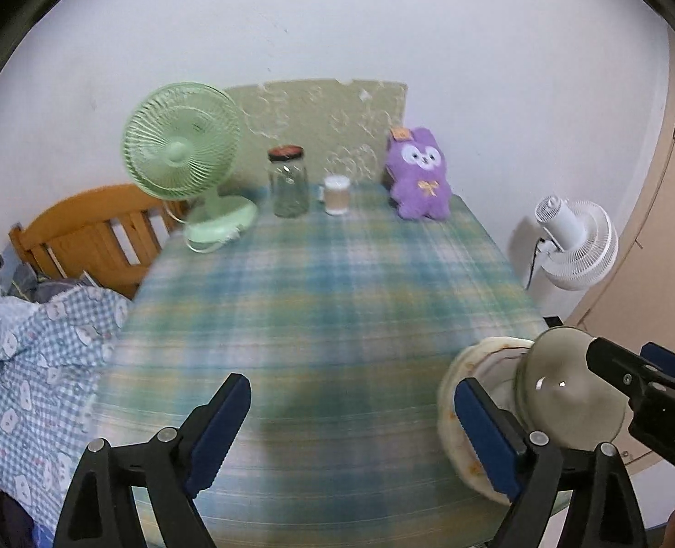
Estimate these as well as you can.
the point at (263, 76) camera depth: 0.486 m
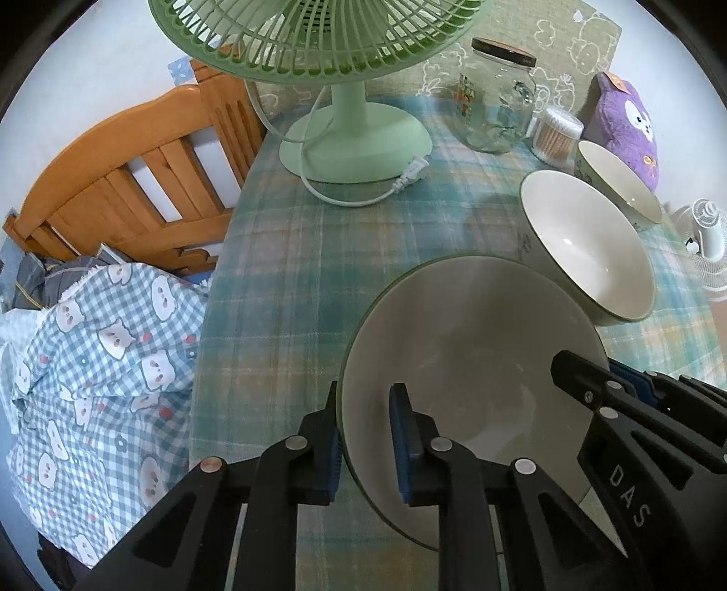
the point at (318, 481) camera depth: 0.065 m
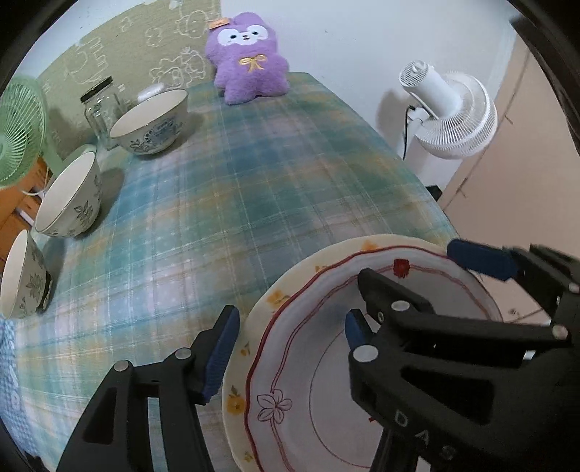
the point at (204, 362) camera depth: 0.070 m
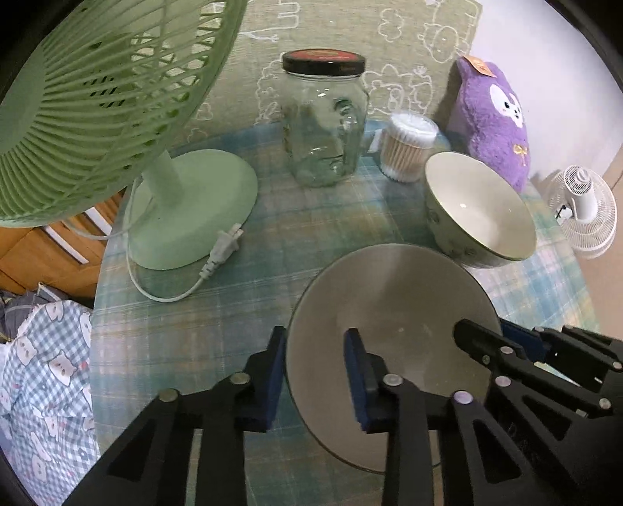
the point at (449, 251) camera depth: 0.177 m
